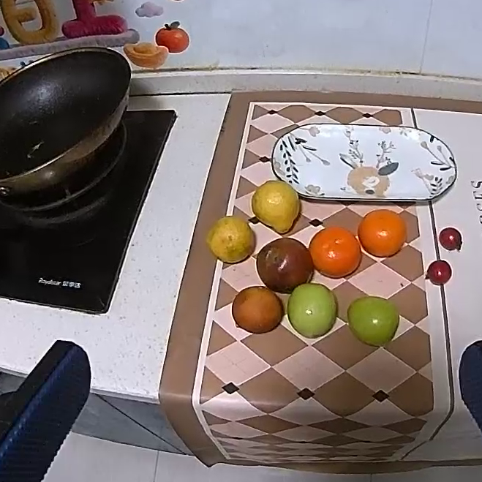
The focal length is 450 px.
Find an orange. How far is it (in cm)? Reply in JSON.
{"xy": [333, 247], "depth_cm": 53.0}
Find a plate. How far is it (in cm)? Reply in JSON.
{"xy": [329, 162], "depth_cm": 67.0}
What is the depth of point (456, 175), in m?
0.621
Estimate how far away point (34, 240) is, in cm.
60.5
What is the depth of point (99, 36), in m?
0.737
